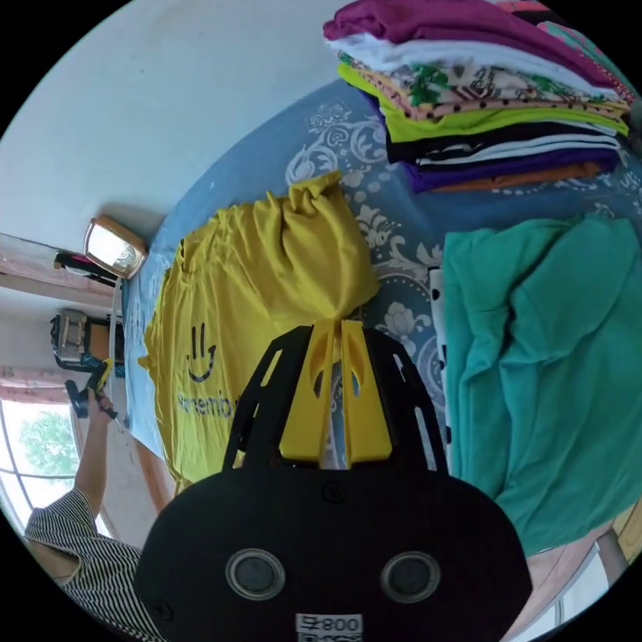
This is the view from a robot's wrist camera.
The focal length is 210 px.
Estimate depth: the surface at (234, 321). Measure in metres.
0.428 m
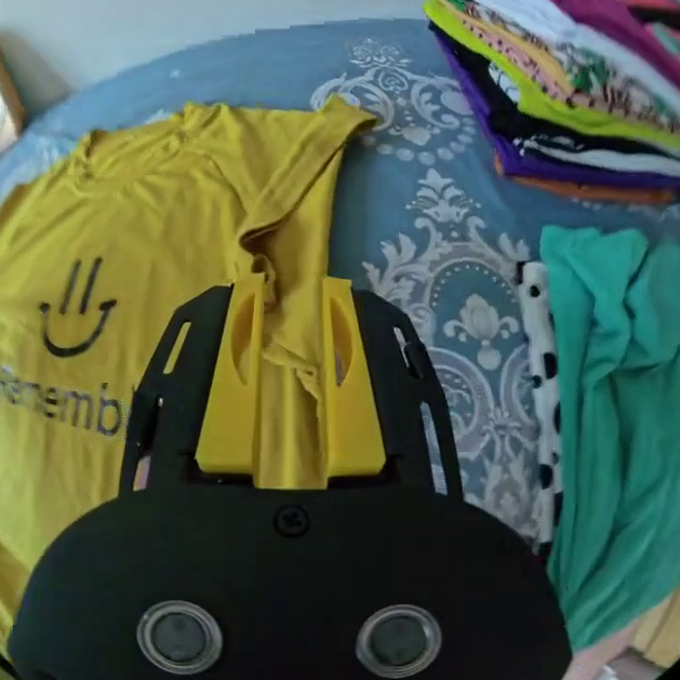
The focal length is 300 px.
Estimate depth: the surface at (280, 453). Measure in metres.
0.253 m
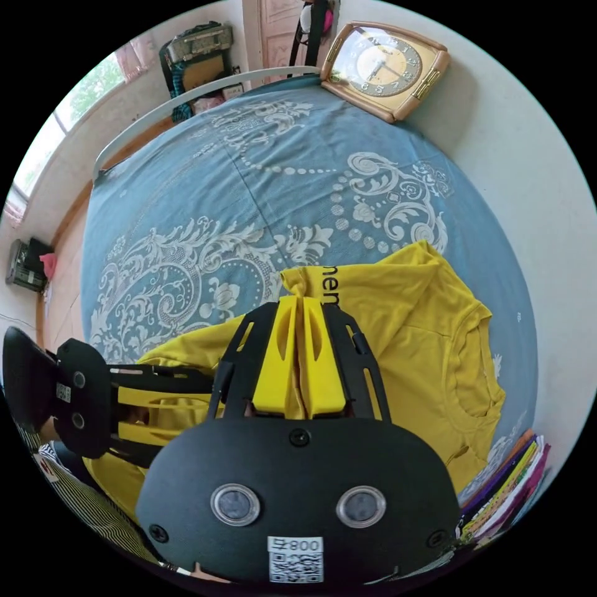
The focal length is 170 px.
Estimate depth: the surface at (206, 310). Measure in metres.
0.232 m
